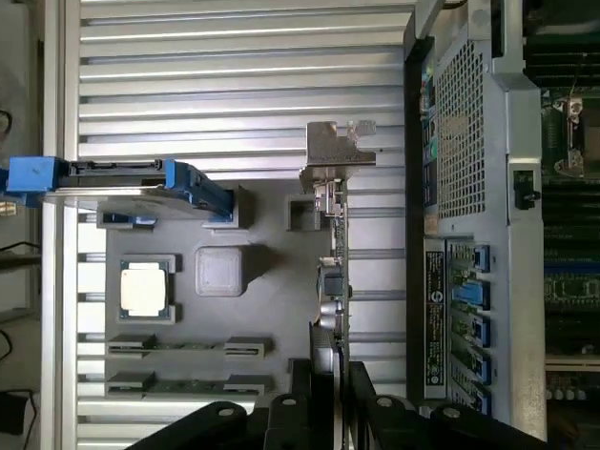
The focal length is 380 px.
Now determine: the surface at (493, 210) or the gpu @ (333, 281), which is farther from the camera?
the surface at (493, 210)
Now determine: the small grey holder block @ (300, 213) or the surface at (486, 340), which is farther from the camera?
the small grey holder block @ (300, 213)
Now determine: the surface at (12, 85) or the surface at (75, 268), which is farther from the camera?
the surface at (12, 85)
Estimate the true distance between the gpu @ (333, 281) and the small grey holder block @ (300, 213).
19.9 cm
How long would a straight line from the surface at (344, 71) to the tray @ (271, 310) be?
24.2 cm
